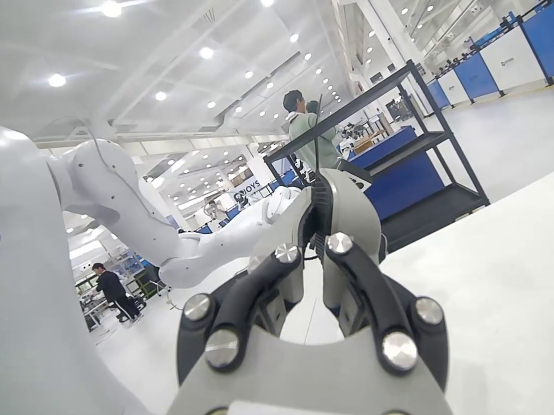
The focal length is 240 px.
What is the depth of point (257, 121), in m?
6.36
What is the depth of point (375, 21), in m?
4.30
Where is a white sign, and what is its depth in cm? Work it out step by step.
Position in the image: (511, 61)
Edge pixels: (499, 38), (522, 84)
Span in pixels = sqrt((522 - 499)^2 + (84 - 38)^2) = 51 px
Actual span ≈ 83.2 cm
Distance = focal length * actual span / span in pixels = 240 * 83.2 / 51 = 391.5 cm
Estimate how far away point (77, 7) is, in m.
2.46
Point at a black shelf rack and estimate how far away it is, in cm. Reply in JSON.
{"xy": [455, 200], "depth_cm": 123.8}
